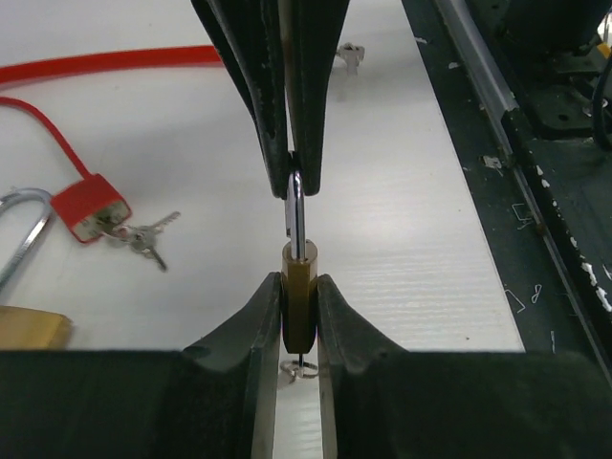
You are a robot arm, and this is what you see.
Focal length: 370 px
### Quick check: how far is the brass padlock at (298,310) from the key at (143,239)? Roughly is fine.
0.13 metres

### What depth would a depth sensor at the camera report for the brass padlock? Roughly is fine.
0.12 metres

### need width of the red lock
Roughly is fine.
0.03 metres

